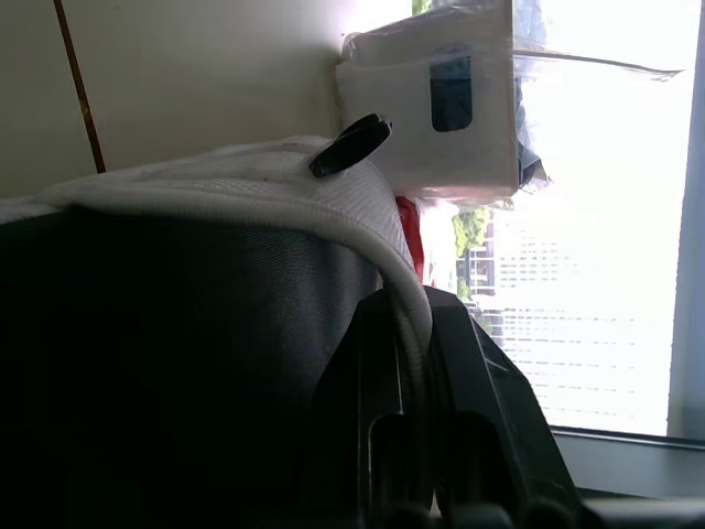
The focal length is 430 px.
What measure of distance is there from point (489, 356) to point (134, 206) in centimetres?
6.5

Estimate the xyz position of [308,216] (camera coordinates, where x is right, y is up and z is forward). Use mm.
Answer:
(-7, 8, 68)

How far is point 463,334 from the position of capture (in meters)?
0.070

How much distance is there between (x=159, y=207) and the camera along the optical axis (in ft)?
0.239

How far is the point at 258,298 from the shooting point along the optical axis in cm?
10.4

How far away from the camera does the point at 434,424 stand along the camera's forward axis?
64mm

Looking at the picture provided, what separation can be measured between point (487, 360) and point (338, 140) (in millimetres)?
51

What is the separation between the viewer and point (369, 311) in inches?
3.05

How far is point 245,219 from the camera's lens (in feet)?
0.228

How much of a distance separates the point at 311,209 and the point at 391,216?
0.026 m

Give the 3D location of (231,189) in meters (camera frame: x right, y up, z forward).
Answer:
(-0.020, 0.013, 0.072)

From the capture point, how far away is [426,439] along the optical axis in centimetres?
6.5

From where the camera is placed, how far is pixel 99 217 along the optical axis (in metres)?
0.082

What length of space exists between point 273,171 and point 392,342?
4.0cm

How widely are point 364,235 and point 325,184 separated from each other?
0.018 metres

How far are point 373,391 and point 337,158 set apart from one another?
47mm

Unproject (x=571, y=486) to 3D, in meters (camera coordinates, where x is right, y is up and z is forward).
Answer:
(0.030, -0.031, 0.059)

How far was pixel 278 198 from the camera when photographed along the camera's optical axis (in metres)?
0.070
